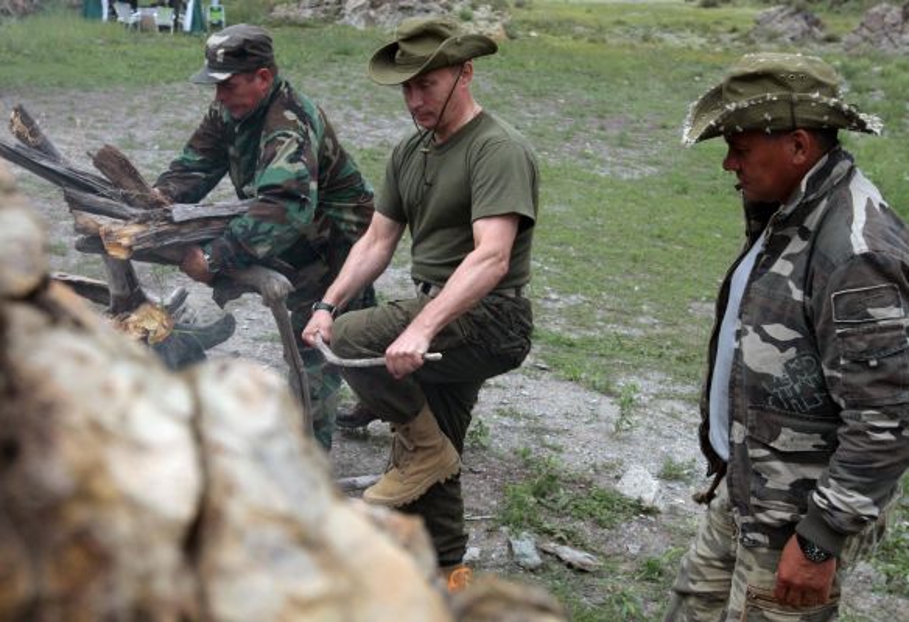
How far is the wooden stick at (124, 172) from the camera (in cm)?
547.7
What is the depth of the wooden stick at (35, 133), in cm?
553.5
